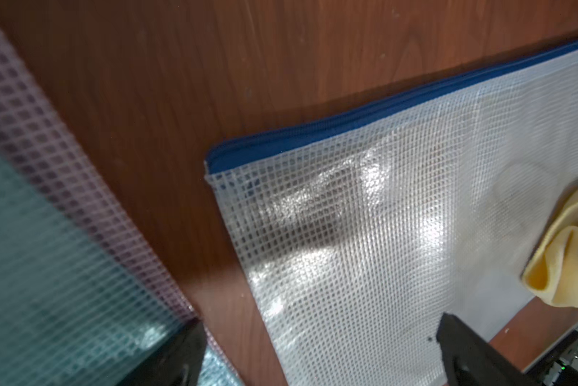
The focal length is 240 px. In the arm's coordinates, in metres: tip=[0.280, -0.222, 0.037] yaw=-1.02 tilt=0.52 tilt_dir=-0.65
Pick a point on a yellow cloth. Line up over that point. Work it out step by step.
Yellow cloth: pixel (568, 273)
Spot straight below the gripper: (302, 285)
Gap right in the image ≈ 0.264 m
Gap up in the image ≈ -0.067 m, after correcting for the viewing angle (in raw pixels, the point is above the landing spot)
Image right, in the arm's axes = (cos(yaw), sin(yaw)) = (cos(-1.02), sin(-1.02)) = (0.523, -0.852)
Image up, in the arm's axes = (-sin(yaw), cos(yaw)) = (0.852, 0.523)
Move = gap right · image right + gap up · image up = 0.264 · (0.523, -0.852) + (-0.067) · (0.852, 0.523) = (0.081, -0.260) m
Target = tip + move = (0.280, -0.222) + (0.081, -0.260) = (0.361, -0.482) m
Distance to move = √(0.081² + (-0.260)²) = 0.272 m
Lined up to begin with (within 0.02 m)? 0.272 ≥ 0.02, so no
